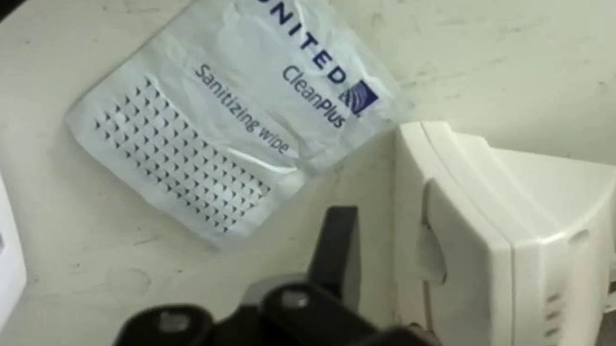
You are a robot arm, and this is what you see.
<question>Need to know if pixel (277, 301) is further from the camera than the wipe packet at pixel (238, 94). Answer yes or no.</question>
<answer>no</answer>
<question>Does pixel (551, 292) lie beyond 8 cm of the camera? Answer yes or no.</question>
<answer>yes</answer>
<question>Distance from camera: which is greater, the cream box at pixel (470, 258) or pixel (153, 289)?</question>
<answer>pixel (153, 289)</answer>
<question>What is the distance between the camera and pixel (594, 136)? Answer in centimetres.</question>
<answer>21.3 cm</answer>
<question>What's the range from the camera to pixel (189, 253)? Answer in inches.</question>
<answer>8.9 in</answer>
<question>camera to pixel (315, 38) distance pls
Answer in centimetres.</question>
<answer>18.7 cm</answer>
